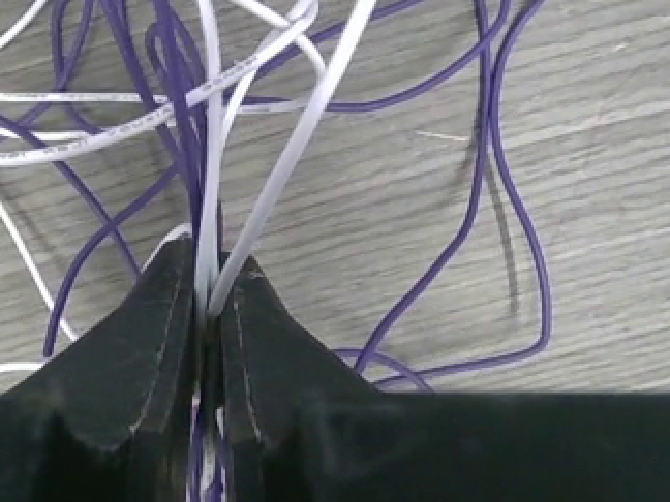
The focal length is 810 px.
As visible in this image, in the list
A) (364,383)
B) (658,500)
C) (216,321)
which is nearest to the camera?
(658,500)

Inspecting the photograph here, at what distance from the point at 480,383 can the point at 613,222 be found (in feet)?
0.160

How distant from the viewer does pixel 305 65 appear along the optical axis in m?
0.180

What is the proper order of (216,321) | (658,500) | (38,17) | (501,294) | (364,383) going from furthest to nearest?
(501,294) → (38,17) → (216,321) → (364,383) → (658,500)

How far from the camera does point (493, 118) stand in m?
0.188

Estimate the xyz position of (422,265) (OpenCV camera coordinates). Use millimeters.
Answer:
(20, 3, 196)

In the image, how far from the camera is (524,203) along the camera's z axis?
195mm

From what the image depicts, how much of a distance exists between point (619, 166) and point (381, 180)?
0.179 feet

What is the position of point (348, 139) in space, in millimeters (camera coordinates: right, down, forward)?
(3, -26, 187)

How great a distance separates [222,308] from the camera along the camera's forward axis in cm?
11.5

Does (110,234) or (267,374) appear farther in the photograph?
(110,234)

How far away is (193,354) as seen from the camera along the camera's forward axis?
108 mm

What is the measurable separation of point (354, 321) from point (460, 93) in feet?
0.192

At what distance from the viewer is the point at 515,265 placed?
198 millimetres

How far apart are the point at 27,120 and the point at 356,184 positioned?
7.8 cm

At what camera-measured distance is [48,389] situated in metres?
0.081

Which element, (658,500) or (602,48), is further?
(602,48)

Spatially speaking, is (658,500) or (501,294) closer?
(658,500)

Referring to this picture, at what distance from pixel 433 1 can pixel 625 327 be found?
0.294 ft

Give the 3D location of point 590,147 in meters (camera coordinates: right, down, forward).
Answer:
(0.058, -0.024, 0.194)

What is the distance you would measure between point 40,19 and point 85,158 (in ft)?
0.109

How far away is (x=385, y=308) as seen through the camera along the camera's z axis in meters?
0.197

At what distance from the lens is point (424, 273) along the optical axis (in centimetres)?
19.6
